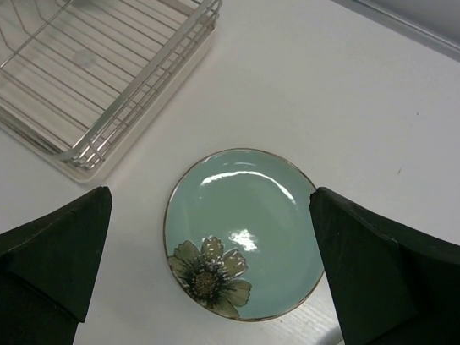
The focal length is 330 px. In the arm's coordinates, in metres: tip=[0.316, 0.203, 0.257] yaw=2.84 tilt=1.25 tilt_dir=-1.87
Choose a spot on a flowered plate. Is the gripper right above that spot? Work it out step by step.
Flowered plate: pixel (240, 231)
Where the gripper would land: (215, 250)
Gap right in the image ≈ 0.031 m
Gap up in the image ≈ 0.022 m
Image right, in the arm's axes = (cos(yaw), sin(yaw)) = (cos(2.84), sin(2.84)) = (-0.955, 0.297)
Image up, in the arm's axes = (-sin(yaw), cos(yaw)) = (-0.297, -0.955)
Move = gap right × image right + gap up × image up = 0.031 × (-0.955, 0.297) + 0.022 × (-0.297, -0.955) = (-0.036, -0.012) m
Target = tip + move = (0.316, 0.203) + (-0.036, -0.012) = (0.280, 0.191) m
Length of the move = √((-0.036)² + (-0.012)²) = 0.038 m
Lined up (within 0.02 m)? 0.038 ≥ 0.02, so no
